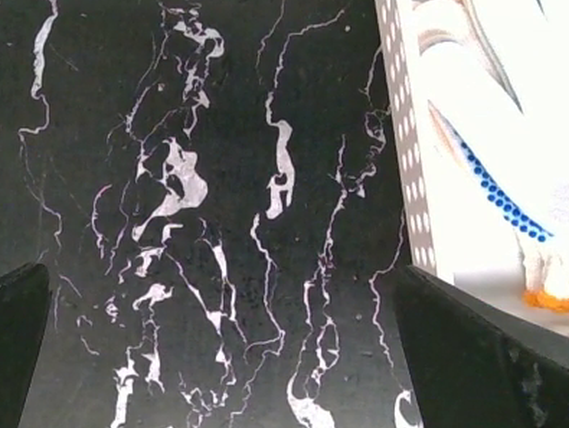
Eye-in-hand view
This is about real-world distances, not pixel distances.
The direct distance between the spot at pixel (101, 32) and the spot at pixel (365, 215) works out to 17.7 cm.
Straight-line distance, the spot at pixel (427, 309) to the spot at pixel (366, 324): 17.1 cm.
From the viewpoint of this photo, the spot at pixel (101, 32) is 30.7 cm away.
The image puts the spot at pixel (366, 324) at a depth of 29.7 cm.
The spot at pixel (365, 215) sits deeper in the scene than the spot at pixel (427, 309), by 17.0 cm.
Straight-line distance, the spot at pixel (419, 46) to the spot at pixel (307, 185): 8.9 cm.
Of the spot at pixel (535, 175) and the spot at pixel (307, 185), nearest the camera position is the spot at pixel (535, 175).
